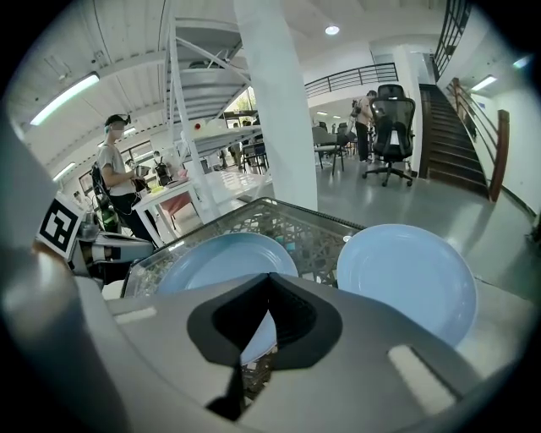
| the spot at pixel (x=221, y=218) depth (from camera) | 0.48 m |
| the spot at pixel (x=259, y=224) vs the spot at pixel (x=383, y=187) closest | The spot at pixel (x=259, y=224) |
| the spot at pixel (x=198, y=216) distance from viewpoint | 2.23 m |
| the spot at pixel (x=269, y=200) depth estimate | 0.54 m |
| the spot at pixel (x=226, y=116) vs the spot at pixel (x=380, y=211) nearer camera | The spot at pixel (x=380, y=211) |
